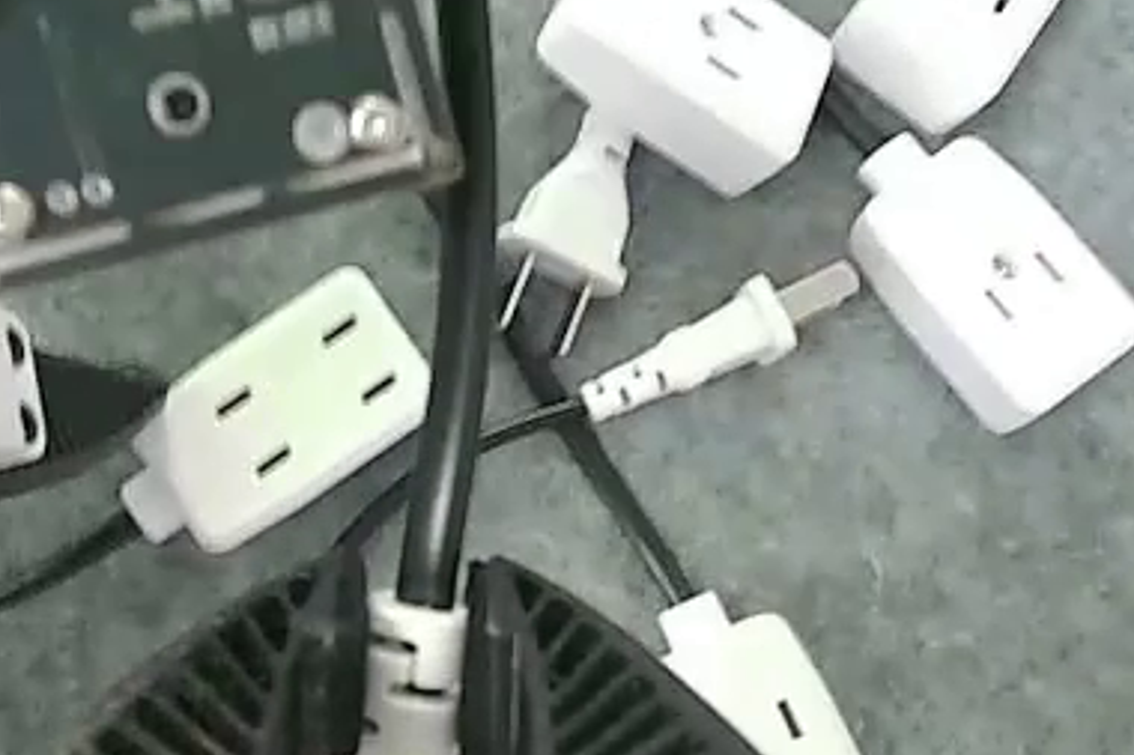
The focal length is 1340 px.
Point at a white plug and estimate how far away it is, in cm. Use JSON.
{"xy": [986, 276], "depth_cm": 24.4}
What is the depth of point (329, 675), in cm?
11.3
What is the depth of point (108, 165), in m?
0.098
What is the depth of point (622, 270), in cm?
24.9
